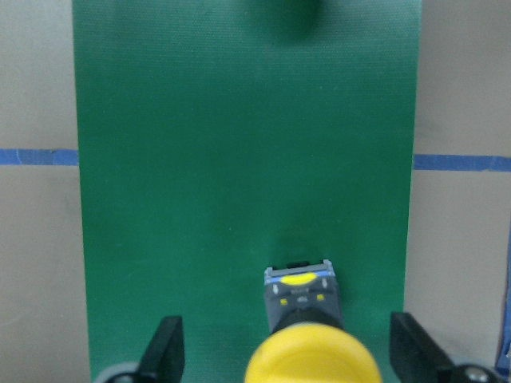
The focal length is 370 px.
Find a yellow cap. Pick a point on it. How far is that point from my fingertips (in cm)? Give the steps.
Where the fingertips would meet: pixel (284, 325), depth ≈ 16.0 cm
Yellow cap: pixel (307, 353), depth ≈ 13.0 cm
Forward = object depth - fingertip depth = 13.0 - 16.0 = -3.0 cm
Right of the fingertips ≈ 0.6 cm
Down from the fingertips ≈ -0.1 cm
Straight-line distance = sqrt(forward^2 + right^2 + down^2) = sqrt((-3.0)^2 + 0.6^2 + (-0.1)^2) = 3.1 cm
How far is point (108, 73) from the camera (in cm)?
16.0
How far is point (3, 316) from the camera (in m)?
0.253
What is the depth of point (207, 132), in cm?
16.3
